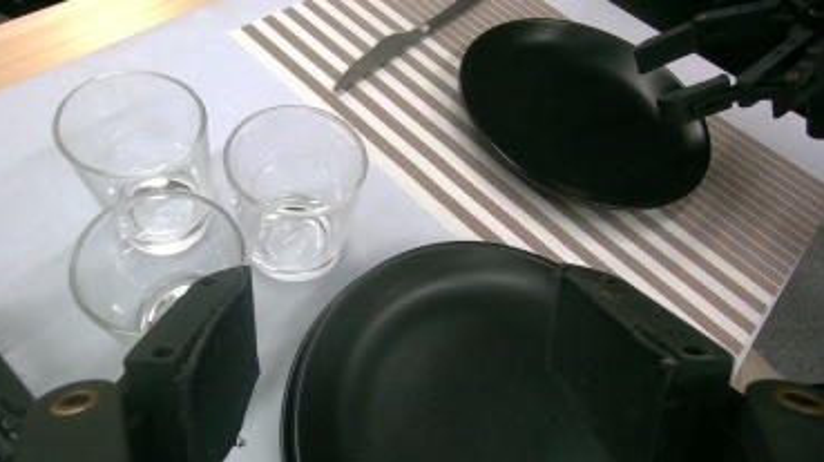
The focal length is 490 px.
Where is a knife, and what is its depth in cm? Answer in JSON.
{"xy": [394, 43], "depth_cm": 43.0}
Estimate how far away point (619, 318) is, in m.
0.08
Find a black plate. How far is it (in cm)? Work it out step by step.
Position in the image: (559, 94)
Edges: (461, 73), (708, 155)
Apparent size = √((708 - 461)² + (155 - 73)²) = 260 px
Real size ≈ 20.7 cm
Distance from the camera = focal length × real size / apparent size = 490 × 20.7 / 260 = 39.0 cm
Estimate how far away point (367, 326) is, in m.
0.27
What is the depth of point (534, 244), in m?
0.35
